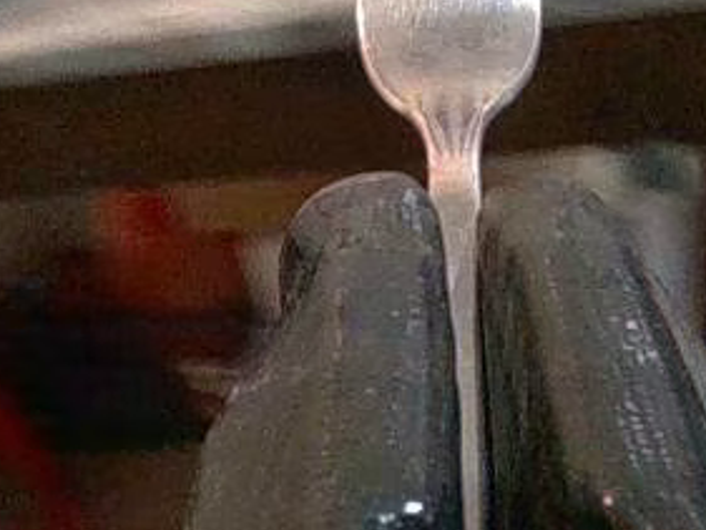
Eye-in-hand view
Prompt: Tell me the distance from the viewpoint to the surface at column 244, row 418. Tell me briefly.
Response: Close to 0.068 metres.

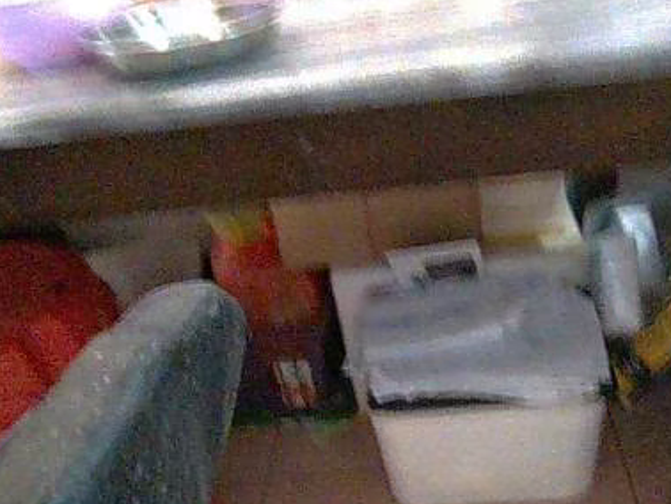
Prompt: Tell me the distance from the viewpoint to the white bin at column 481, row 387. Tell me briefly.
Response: Close to 0.883 metres.

